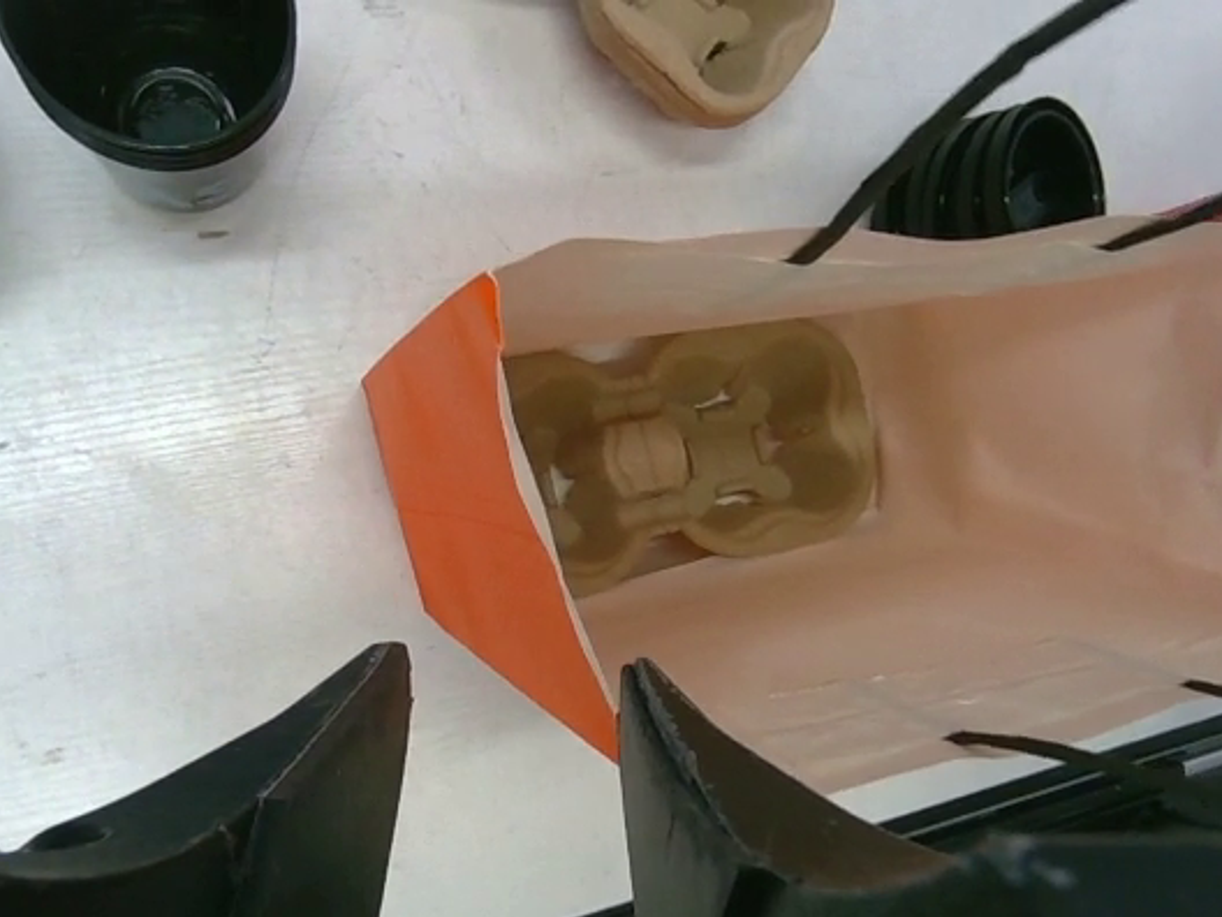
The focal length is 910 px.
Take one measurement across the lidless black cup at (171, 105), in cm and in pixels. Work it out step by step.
True size ≈ 7.1 cm
Opposite edges: (40, 105), (283, 105)
Apparent size = 283 - 40 = 243 px
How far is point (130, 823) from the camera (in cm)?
7.7
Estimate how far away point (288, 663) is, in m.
0.407
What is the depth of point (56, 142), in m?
0.370
